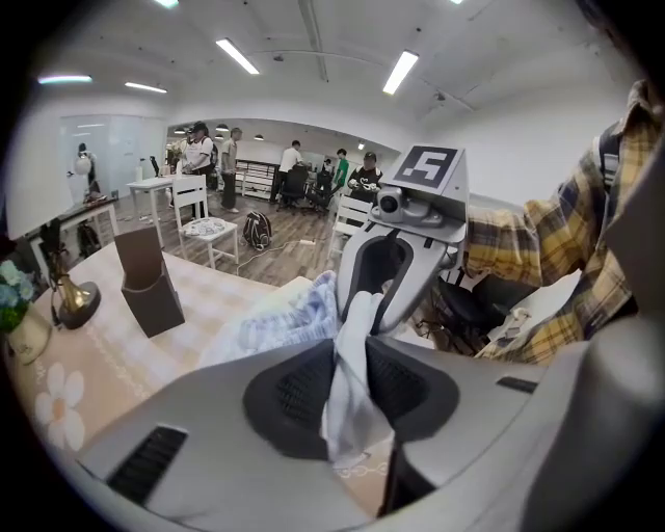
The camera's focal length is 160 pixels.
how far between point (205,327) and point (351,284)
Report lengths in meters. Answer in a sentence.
Point (351,284) lies at a distance from point (205,327) of about 0.28 m.
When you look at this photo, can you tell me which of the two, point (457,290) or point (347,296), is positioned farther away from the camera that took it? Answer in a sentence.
Between point (457,290) and point (347,296), the object deeper in the scene is point (457,290).
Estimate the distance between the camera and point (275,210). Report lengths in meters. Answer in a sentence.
As far as I can tell, point (275,210) is 3.16 m from the camera.
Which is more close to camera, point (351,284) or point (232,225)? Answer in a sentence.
Of the two, point (351,284) and point (232,225), the one nearest the camera is point (351,284).
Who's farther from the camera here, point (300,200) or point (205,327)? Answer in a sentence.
Of point (300,200) and point (205,327), the one farther from the camera is point (300,200).
